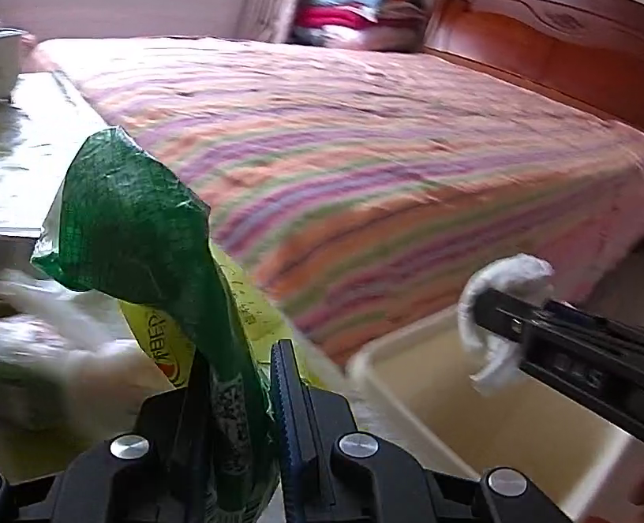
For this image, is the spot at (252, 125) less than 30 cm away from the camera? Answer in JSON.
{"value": false}
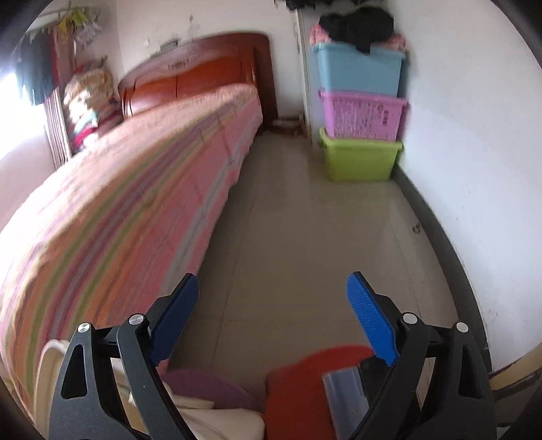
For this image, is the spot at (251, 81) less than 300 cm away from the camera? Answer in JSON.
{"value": true}
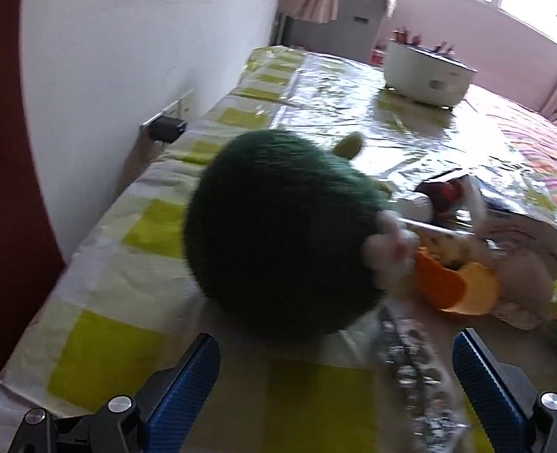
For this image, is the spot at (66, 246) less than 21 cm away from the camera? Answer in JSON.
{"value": false}
